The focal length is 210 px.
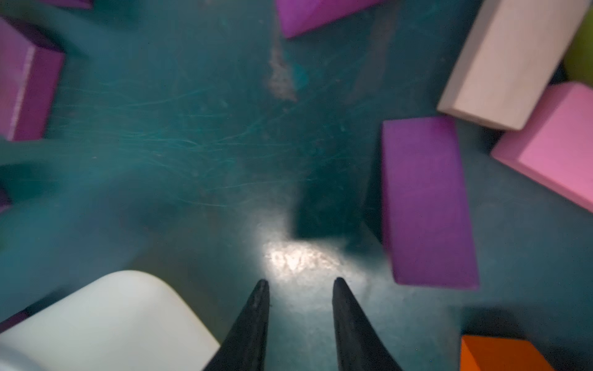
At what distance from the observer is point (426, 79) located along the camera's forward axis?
0.09 metres

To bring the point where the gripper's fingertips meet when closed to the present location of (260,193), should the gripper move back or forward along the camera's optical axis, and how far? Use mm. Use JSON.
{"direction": "forward", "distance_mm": 18}

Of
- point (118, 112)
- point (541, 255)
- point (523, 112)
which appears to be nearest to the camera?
point (523, 112)

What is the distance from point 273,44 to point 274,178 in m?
0.06

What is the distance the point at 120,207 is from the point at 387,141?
0.531 feet

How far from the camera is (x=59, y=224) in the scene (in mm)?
147

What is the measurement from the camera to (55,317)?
3.69 inches

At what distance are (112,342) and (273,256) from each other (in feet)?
0.26

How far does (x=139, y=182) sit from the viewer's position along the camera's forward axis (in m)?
0.13

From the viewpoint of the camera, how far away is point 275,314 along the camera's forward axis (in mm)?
126

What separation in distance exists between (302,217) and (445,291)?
79 mm

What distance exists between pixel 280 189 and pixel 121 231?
114 mm

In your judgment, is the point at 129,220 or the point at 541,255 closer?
the point at 541,255

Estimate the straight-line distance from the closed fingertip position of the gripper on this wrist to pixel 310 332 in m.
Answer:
0.05

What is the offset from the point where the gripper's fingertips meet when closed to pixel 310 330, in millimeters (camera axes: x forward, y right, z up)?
(28, 8, -35)

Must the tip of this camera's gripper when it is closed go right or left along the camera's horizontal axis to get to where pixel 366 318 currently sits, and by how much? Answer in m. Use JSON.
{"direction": "right", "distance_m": 0.024}

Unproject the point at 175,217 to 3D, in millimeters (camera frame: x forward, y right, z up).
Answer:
(127, -74, -23)

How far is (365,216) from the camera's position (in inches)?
4.13

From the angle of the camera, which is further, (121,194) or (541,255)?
(121,194)

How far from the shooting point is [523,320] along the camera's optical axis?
9.9 cm

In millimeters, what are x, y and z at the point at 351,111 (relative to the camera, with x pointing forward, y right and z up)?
(97, 26, 28)

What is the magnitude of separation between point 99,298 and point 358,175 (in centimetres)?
14.8

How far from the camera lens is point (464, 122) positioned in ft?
0.29

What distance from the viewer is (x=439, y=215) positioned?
80 mm

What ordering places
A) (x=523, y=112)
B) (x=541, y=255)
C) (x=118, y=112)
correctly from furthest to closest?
(x=118, y=112), (x=541, y=255), (x=523, y=112)

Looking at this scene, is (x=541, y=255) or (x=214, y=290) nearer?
(x=541, y=255)

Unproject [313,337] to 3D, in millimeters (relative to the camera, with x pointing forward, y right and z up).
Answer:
(124, 10, -89)
